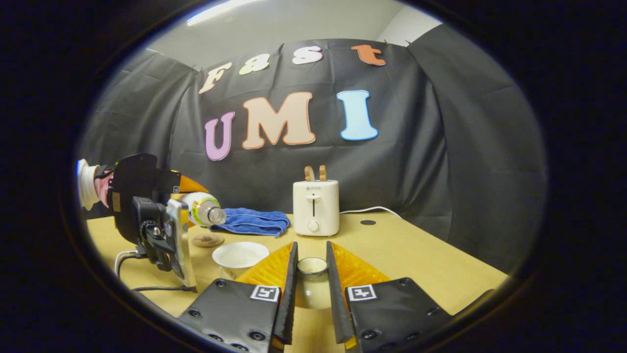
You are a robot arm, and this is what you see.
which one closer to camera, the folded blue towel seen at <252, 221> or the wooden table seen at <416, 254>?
wooden table
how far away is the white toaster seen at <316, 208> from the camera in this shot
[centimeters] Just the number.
42.3
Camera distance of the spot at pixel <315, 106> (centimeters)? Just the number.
74.5
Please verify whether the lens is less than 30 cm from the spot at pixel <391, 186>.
no
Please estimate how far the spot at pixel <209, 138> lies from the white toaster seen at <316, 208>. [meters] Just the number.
0.886
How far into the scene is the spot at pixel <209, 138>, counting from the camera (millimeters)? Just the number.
822
